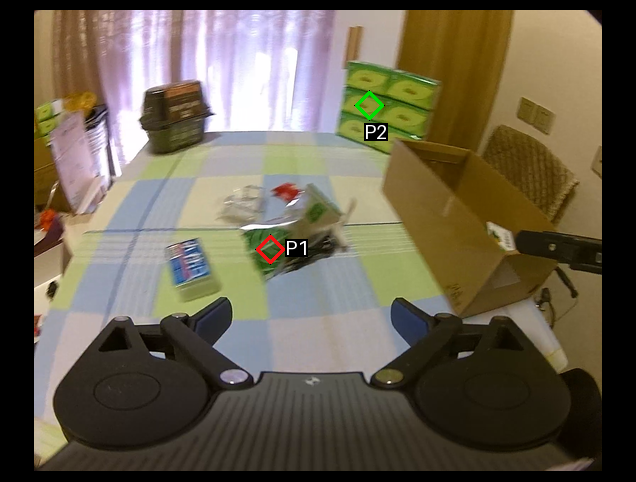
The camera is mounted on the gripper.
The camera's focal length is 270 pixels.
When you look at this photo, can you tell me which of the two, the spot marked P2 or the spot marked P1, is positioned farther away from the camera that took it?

The spot marked P2

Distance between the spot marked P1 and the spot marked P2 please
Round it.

22 in

